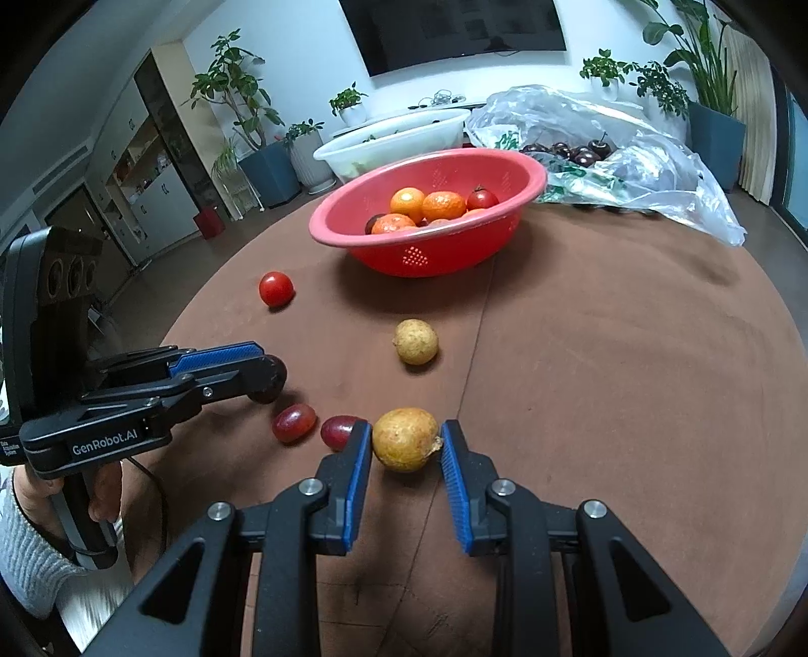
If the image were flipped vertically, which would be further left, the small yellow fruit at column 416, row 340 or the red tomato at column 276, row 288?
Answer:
the red tomato
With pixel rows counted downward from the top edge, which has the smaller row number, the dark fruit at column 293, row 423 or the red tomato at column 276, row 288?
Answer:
the red tomato
